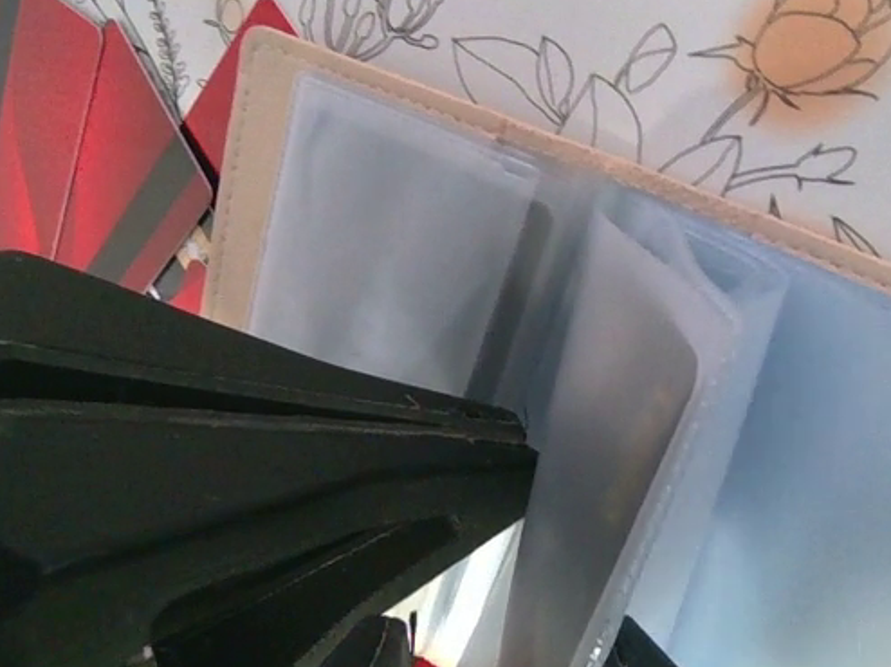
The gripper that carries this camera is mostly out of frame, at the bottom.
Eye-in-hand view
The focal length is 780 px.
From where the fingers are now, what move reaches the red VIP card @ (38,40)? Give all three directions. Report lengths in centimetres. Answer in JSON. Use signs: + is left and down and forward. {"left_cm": 11.9, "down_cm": -6.6, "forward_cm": 13.6}
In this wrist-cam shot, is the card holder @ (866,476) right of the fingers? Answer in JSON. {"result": true}
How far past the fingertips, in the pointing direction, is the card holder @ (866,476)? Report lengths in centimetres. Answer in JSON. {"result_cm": 2.0}
